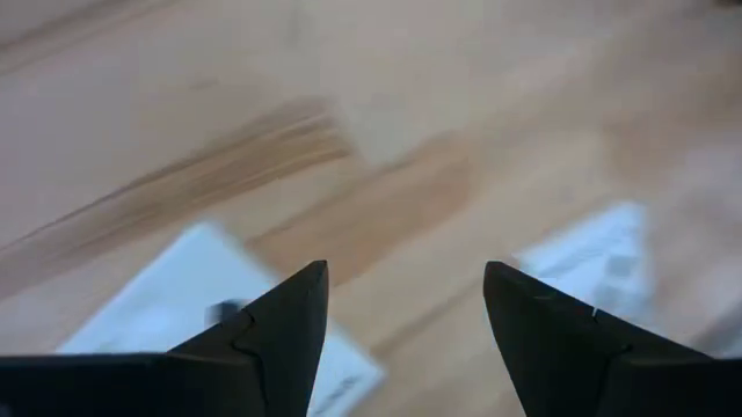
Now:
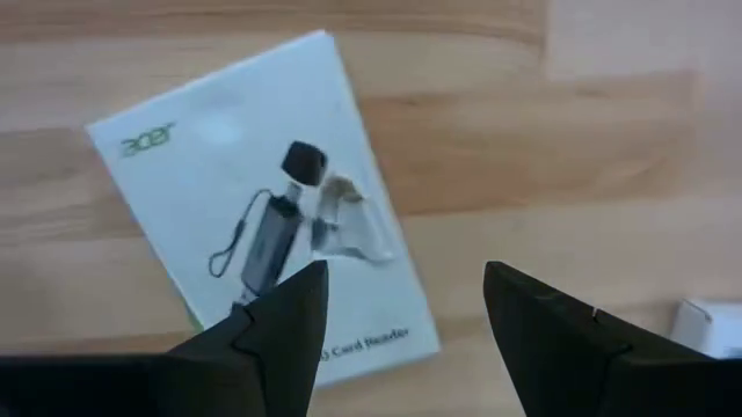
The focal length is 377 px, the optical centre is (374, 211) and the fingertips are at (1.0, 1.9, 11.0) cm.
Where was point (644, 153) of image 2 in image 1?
[447, 188]
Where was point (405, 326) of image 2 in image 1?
[349, 375]
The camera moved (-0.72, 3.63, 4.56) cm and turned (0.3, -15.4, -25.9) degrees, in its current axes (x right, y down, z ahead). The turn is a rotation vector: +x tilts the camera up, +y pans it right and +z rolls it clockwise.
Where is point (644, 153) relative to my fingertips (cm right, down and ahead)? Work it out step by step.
Same point in image 1: (447, 188)
Lens distortion: small
Without the rotation = (447, 188) rotated by (-0.3, 15.4, 25.9) degrees = (560, 249)
Disparity in y = 249 − 153 = 96 px
Pixels from centre = 249 − 211 = 38 px
Depth = (focal length × move down − pixels from centre × move ahead) / disparity = (377 × 3.63 − 38 × 4.56) / 96 = (1368.51 − 173.28) / 96 = 1195.23 / 96 = 12.5 cm
Right of the camera ≈ 9.1 cm
Down from the camera ≈ -2.0 cm
Offset = (right, down, depth) − fingertips = (9.1, -2.0, 12.5) − (1.0, 1.9, 11.0) = (8.1, -3.9, 1.5) cm
Between the fingers? no
